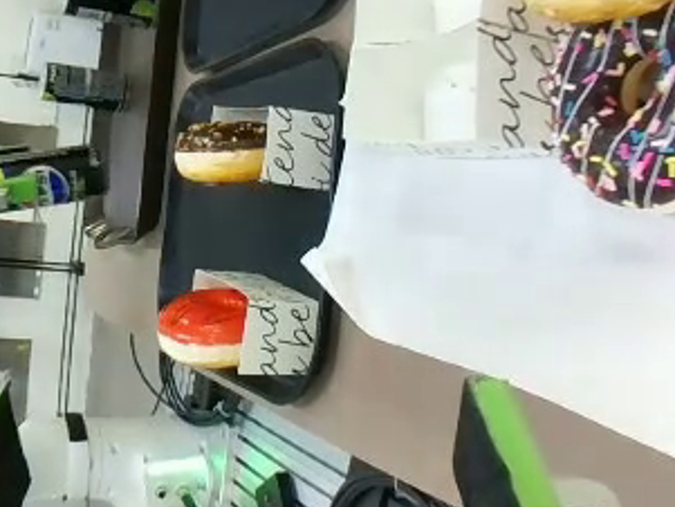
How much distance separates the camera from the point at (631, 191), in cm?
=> 29.0 cm
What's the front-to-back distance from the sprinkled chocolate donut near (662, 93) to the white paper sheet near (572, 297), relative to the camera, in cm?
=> 7.1 cm
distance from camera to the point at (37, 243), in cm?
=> 342.1 cm
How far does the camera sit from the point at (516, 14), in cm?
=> 34.9 cm
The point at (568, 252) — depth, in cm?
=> 35.3 cm
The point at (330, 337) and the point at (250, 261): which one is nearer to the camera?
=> The point at (330, 337)
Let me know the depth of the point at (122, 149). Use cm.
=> 96.0 cm
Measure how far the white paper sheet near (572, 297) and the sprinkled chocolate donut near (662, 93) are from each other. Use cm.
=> 10.5 cm
